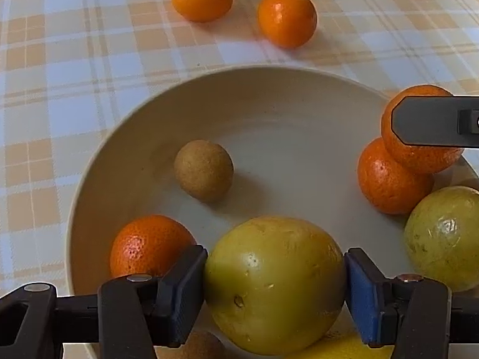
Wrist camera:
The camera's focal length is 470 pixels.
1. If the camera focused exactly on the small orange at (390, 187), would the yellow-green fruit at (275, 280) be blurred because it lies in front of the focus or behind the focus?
in front of the focus
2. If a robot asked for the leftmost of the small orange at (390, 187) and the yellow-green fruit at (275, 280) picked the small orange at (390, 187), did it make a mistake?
yes
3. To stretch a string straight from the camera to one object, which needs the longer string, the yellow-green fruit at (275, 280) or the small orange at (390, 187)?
the small orange
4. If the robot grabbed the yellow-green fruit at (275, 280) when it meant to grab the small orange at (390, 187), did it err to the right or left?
left
